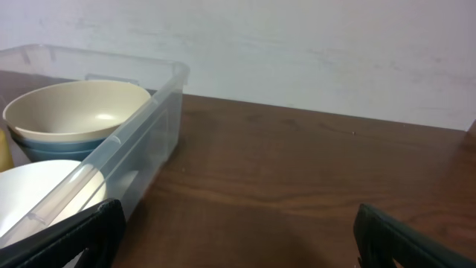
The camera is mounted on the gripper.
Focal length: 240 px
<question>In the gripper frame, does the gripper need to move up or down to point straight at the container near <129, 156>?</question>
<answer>Down.</answer>
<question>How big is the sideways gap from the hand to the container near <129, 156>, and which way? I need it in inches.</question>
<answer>Left: 4.0 inches.</answer>
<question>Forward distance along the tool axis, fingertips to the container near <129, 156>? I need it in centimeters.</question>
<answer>12.6 centimeters.</answer>
